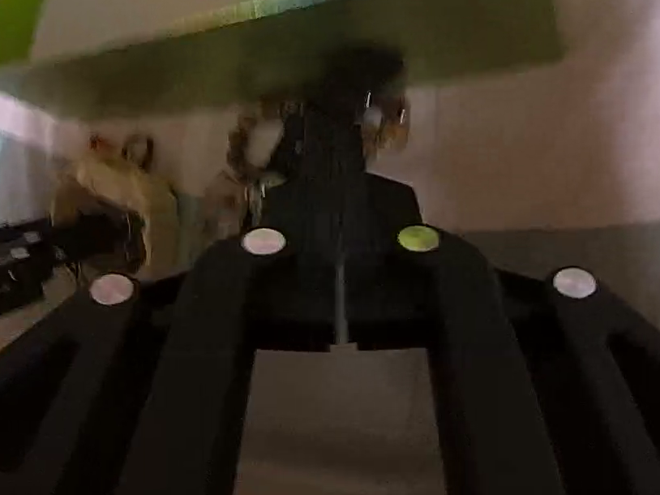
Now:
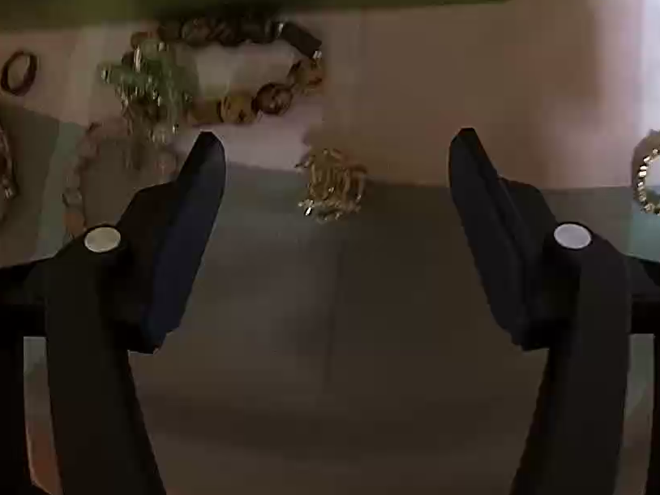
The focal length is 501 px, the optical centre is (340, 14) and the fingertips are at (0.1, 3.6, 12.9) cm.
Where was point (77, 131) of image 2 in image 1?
[196, 202]
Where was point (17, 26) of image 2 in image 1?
[132, 112]
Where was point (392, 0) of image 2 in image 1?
[461, 69]
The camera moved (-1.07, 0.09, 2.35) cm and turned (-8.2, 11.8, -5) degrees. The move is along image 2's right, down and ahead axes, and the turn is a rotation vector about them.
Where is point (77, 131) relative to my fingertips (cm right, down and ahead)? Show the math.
In image 1: (196, 202)
Lens distortion: too large to triangulate
Estimated depth ≈ 17.3 cm
Right of the camera ≈ -10.3 cm
Down from the camera ≈ 4.6 cm
Offset = (right, down, depth) - fingertips = (-10.3, 4.6, 17.3) - (0.1, 3.6, 12.9) = (-10.4, 1.0, 4.4) cm
If I closed now, would that point be between the fingertips? no
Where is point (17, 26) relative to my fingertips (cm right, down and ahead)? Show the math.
In image 1: (132, 112)
Lens distortion: too large to triangulate
Estimated depth ≈ 18.9 cm
Right of the camera ≈ -14.4 cm
Down from the camera ≈ 0.5 cm
Offset = (right, down, depth) - fingertips = (-14.4, 0.5, 18.9) - (0.1, 3.6, 12.9) = (-14.5, -3.1, 6.0) cm
If I closed now, would that point be between the fingertips? no
